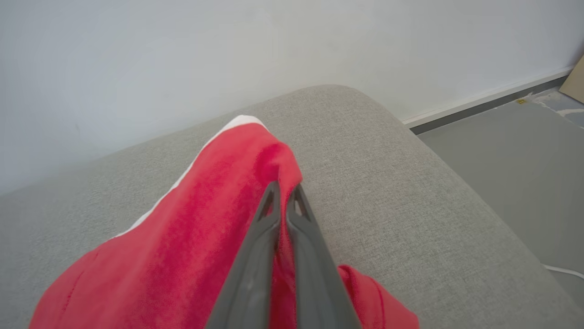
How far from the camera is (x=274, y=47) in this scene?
36.2 cm

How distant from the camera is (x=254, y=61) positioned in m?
0.365

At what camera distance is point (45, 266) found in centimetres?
20.6

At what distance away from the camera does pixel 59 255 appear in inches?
8.25

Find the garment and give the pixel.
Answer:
(192, 228)
